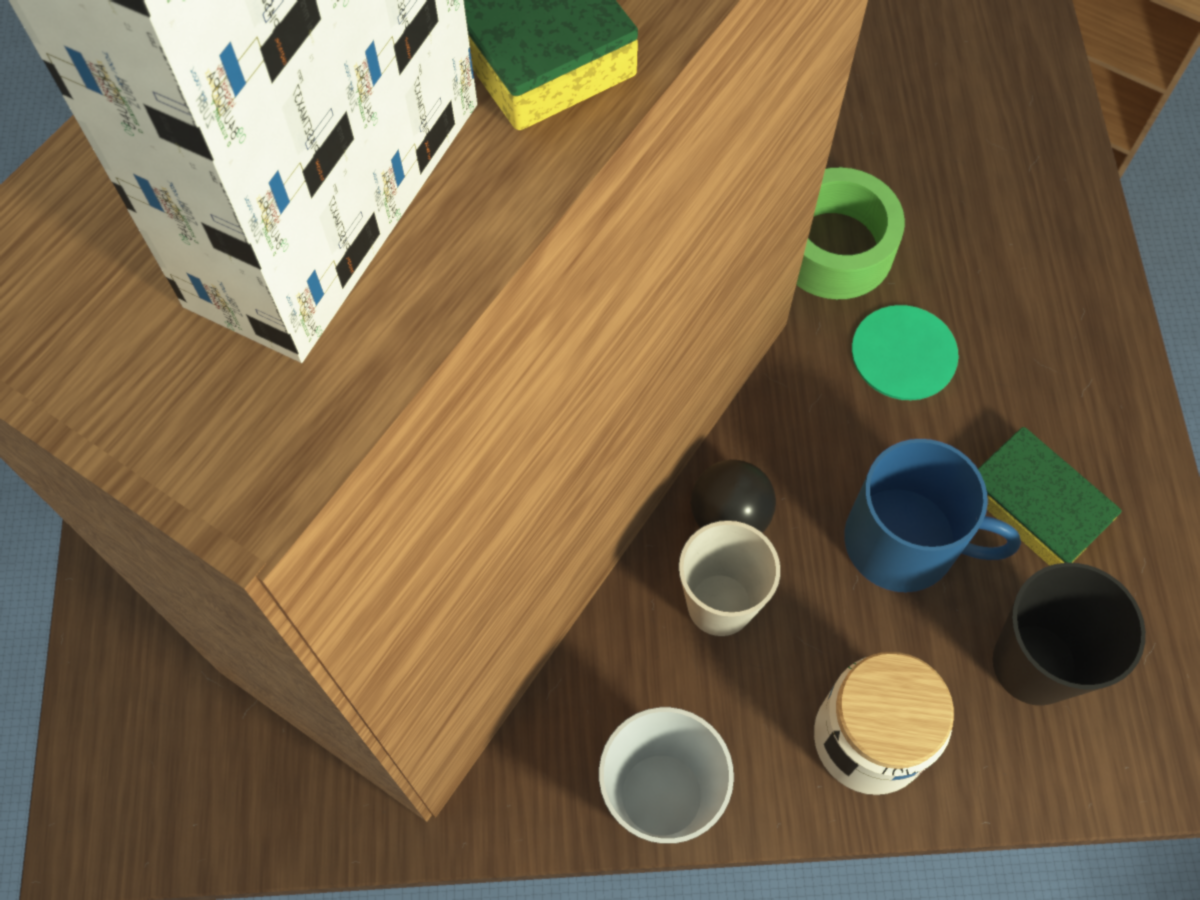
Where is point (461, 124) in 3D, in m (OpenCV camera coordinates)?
(-0.059, -0.138, 0.562)

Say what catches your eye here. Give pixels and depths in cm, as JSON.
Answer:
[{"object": "mug", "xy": [921, 513], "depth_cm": 106.8}, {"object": "coaster", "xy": [904, 352], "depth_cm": 112.9}]

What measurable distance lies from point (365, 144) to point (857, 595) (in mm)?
667

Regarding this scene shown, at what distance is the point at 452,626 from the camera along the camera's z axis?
0.73 meters

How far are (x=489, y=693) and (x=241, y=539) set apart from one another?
0.45 m

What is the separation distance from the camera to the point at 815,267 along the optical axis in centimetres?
112.1

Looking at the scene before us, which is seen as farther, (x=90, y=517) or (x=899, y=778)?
(x=899, y=778)

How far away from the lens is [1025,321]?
1.15 m

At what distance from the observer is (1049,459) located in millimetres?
1062

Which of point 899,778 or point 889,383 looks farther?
point 889,383

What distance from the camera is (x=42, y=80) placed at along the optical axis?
2.45 m

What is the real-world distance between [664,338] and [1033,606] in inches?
15.48

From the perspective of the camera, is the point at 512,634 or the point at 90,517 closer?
the point at 90,517

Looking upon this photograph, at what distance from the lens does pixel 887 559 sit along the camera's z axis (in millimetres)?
997

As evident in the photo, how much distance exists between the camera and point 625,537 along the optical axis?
1.03m

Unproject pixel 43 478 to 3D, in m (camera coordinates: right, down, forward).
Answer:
(-0.253, 0.013, 0.602)

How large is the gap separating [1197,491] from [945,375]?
0.22 m

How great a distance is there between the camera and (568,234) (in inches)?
22.16
